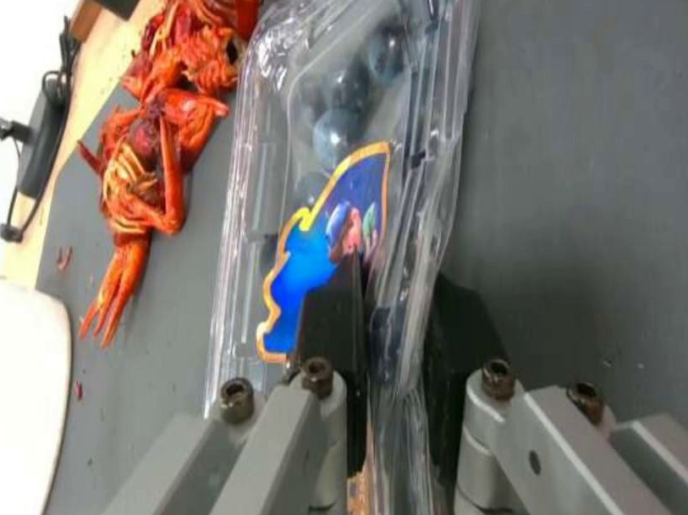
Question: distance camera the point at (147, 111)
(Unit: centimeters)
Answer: Approximately 26.8 cm.

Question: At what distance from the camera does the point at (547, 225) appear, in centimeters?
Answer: Approximately 11.3 cm.

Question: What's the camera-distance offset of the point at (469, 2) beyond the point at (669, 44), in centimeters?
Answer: Approximately 4.0 cm.

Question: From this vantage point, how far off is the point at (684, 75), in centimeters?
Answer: Approximately 9.8 cm.

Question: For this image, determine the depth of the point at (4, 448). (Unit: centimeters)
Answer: Approximately 30.1 cm.

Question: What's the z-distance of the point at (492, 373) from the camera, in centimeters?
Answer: Approximately 9.1 cm.

